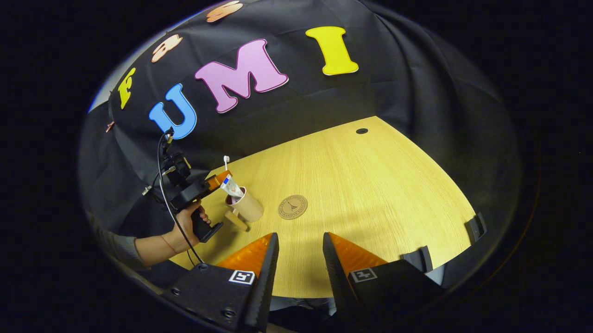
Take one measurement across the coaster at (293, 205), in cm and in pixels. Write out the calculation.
Physical size: about 8.8 cm
Edges: (278, 214), (306, 200)
Size in the image = sqrt((306 - 278)^2 + (214 - 200)^2) = 31 px
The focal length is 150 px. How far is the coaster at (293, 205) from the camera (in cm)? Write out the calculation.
Distance from the camera = focal length * physical size / size in the image = 150 * 8.8 / 31 = 42.6 cm
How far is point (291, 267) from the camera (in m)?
0.25
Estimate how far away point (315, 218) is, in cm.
33.5
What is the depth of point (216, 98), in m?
0.54
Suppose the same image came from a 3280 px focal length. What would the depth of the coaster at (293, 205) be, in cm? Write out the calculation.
Distance from the camera = focal length * physical size / size in the image = 3280 * 8.8 / 31 = 931.1 cm
